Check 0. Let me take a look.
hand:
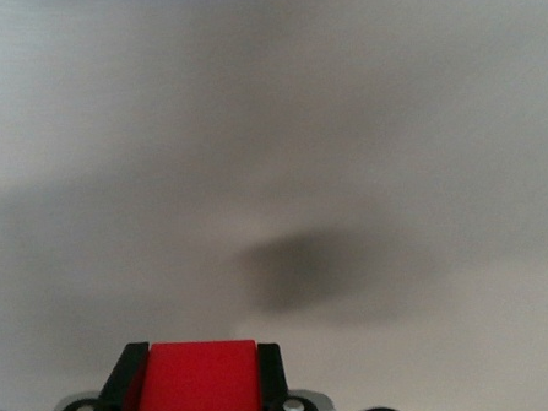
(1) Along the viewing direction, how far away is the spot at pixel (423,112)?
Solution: 13.9 cm
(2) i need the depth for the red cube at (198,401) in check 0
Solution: 13.1 cm
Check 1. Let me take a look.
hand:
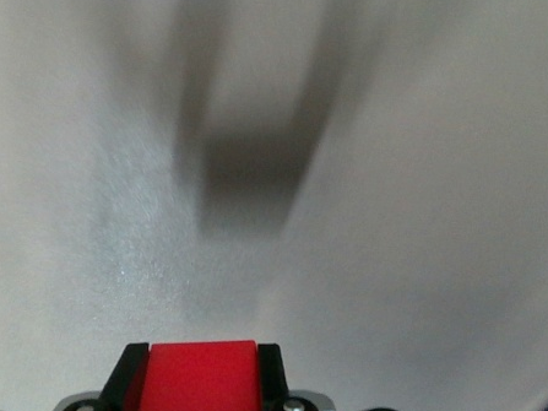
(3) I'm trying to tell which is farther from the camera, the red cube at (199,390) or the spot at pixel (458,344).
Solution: the spot at pixel (458,344)
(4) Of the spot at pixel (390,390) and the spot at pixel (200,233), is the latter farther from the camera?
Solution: no
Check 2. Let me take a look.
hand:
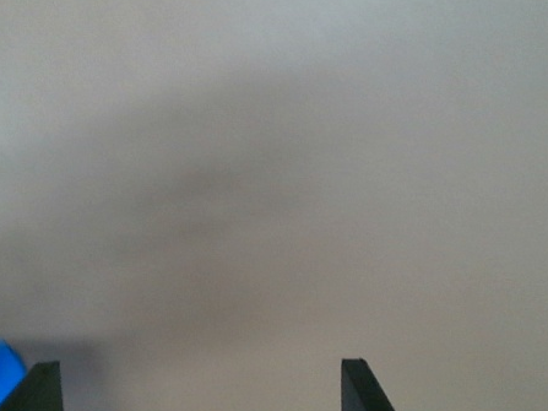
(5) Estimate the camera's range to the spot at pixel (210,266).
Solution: 57.1 cm
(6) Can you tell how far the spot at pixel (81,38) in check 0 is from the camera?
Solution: 13.2 cm
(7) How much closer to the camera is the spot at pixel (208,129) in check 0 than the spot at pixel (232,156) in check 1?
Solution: 3.6 cm
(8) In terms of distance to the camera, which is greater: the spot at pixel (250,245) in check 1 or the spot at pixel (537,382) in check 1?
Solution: the spot at pixel (537,382) in check 1
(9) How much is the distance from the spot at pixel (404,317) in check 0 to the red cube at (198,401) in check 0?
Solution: 8.9 cm
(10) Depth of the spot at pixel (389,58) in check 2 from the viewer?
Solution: 48.6 cm
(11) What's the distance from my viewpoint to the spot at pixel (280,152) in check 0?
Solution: 14.9 cm
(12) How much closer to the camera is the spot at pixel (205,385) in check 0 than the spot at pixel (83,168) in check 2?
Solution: 39.2 cm
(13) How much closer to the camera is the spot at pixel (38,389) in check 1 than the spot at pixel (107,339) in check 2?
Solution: 35.7 cm
